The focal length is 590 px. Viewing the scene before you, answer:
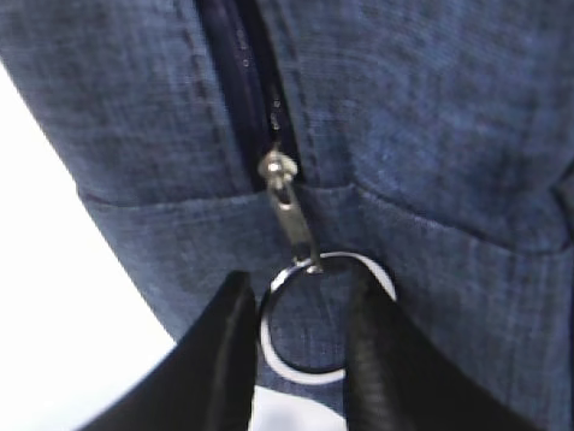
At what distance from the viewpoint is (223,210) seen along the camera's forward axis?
0.403 ft

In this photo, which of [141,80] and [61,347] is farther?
[61,347]

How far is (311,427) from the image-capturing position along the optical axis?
0.177 metres

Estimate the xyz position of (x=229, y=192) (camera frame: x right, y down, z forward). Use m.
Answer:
(-0.012, -0.005, 0.120)

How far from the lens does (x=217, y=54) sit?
0.103 meters

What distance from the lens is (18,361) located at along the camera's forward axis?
228 millimetres

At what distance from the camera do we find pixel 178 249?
0.433ft

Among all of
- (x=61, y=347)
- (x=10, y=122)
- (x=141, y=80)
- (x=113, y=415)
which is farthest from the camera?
(x=10, y=122)

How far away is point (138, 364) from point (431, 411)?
0.520 ft

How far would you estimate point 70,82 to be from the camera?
109mm

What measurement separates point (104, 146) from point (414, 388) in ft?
0.248

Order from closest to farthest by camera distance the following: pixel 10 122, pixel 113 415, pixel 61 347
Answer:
pixel 113 415, pixel 61 347, pixel 10 122

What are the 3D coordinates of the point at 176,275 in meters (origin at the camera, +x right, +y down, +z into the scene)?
(-0.025, 0.014, 0.137)

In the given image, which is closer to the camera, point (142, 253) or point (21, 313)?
point (142, 253)

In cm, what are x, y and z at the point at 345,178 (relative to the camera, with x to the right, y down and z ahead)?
(1.1, -0.7, 11.2)

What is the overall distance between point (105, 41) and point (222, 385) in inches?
2.45

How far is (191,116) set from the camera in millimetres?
110

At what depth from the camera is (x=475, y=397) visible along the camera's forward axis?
76 mm

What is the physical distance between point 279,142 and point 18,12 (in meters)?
0.050

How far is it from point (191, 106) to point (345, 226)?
0.038 meters

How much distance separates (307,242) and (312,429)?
76mm

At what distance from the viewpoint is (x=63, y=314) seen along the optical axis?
9.32 inches

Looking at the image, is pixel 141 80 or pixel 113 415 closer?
pixel 113 415
